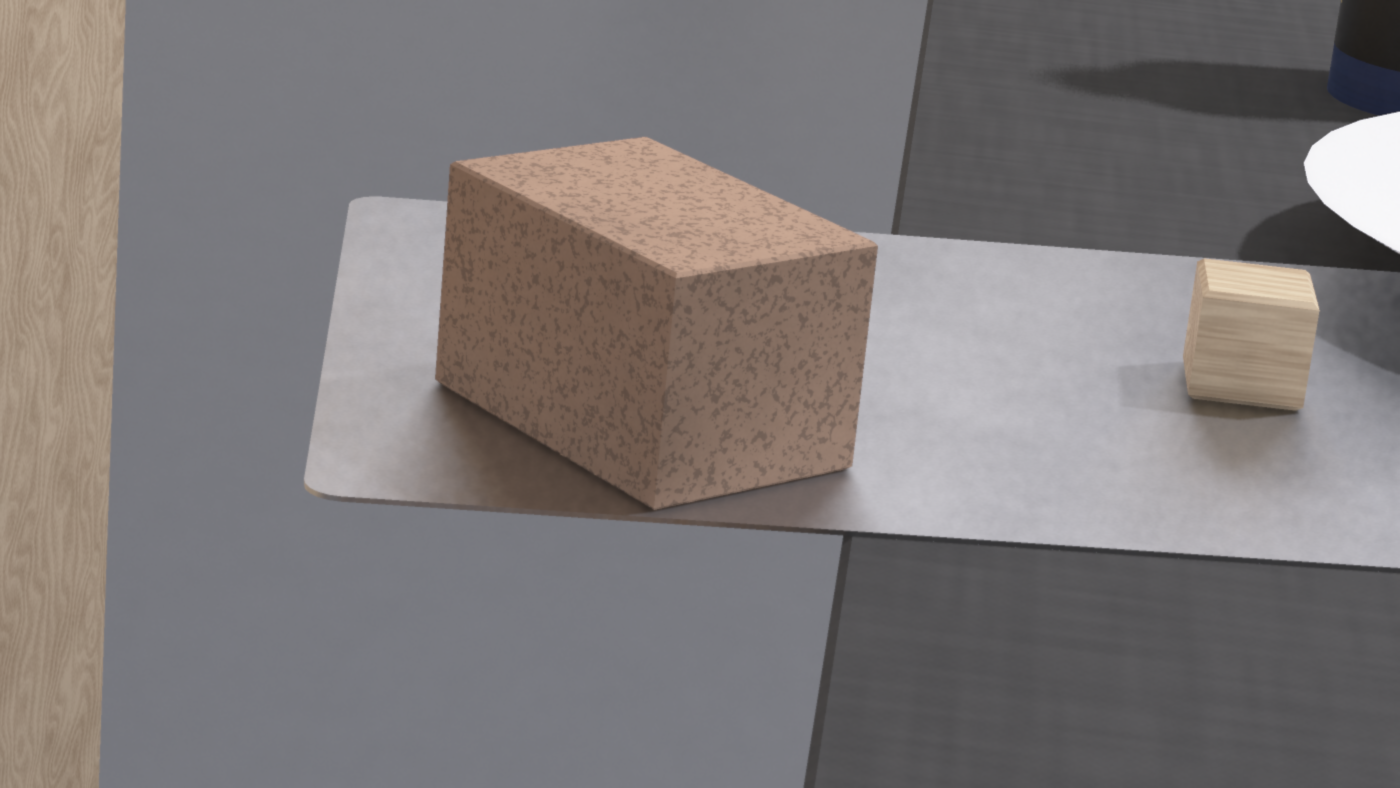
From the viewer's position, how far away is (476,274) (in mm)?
733

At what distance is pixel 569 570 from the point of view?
2.443 m

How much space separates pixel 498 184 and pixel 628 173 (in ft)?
0.104

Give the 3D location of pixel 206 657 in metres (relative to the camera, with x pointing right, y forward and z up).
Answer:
(-0.327, 2.254, -0.175)

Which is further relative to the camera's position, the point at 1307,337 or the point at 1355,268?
the point at 1355,268

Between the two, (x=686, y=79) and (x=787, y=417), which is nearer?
(x=787, y=417)

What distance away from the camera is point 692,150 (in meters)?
3.462

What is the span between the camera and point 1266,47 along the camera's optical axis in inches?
43.97

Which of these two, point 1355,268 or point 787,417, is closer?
point 787,417

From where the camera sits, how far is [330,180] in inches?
128.15

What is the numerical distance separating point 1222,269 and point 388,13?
123.16 inches

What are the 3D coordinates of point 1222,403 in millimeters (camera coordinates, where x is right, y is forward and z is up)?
(121, 788, -2)

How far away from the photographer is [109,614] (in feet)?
7.552

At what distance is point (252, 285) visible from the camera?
295.3cm

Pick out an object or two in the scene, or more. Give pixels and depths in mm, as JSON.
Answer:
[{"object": "box", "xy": [654, 318], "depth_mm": 685}]

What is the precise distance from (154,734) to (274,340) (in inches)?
28.90

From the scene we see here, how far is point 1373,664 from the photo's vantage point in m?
0.660

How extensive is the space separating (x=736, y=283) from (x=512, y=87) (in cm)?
295.5
